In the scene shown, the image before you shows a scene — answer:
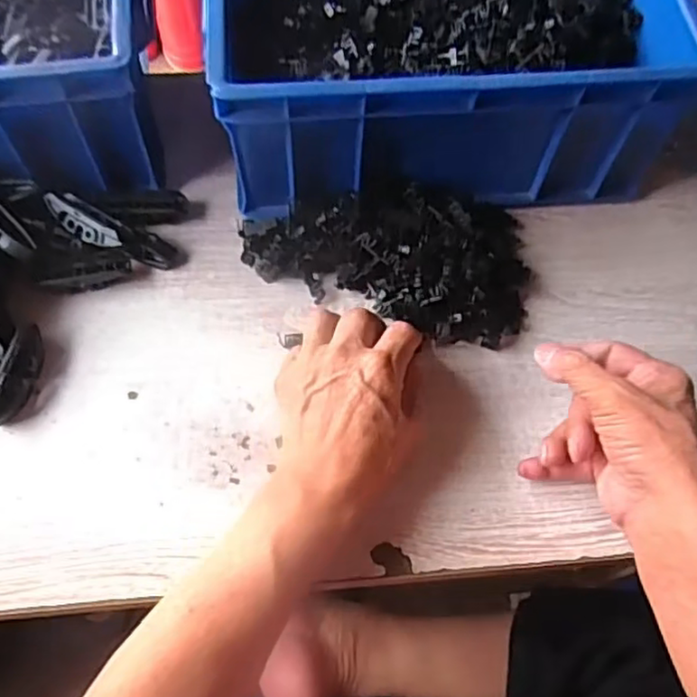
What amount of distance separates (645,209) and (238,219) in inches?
13.24

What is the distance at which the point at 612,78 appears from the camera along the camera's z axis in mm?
435

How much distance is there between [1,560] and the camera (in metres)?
0.400

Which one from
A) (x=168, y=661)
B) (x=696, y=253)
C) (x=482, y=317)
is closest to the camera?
(x=168, y=661)

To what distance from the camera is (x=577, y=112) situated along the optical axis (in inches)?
17.86

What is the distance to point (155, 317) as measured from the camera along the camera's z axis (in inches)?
18.79

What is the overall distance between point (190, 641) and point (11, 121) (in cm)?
37.3

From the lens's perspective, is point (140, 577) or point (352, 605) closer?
point (140, 577)

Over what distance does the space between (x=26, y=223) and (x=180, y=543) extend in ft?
0.846

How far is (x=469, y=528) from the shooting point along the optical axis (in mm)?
406

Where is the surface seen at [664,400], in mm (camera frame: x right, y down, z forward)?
(182, 31, 368)

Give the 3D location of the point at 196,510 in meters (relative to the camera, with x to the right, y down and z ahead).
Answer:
(-0.098, 0.106, 0.407)

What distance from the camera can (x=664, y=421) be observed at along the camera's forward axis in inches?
13.63

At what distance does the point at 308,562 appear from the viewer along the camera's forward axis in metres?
0.353

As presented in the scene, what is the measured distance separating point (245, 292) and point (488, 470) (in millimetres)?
224

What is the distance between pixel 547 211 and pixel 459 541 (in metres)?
0.294

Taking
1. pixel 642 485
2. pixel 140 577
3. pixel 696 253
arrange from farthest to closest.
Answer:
pixel 696 253, pixel 140 577, pixel 642 485

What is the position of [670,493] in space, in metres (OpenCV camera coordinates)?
(0.169, 0.077, 0.330)

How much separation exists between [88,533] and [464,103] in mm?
372

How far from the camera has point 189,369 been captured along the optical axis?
1.505ft

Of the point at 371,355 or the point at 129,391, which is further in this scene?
the point at 129,391

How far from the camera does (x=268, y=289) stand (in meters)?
0.495
